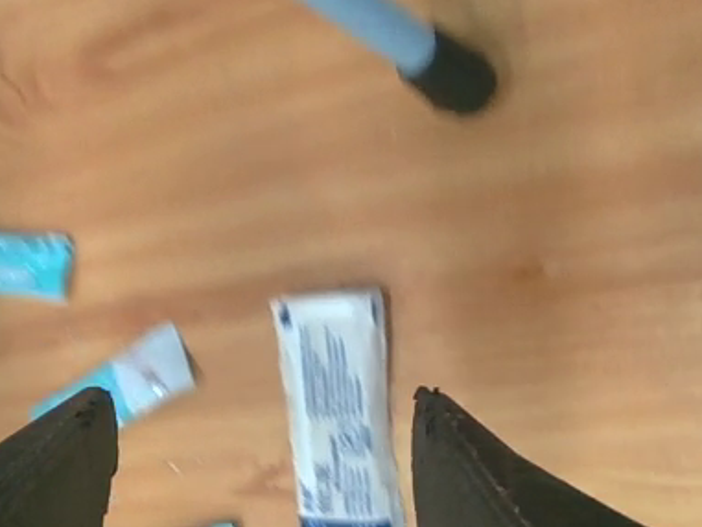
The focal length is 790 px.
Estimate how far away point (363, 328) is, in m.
0.241
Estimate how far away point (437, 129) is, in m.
0.240
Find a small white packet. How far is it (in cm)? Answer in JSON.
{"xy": [328, 321], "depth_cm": 24.5}
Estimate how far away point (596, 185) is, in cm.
22.4
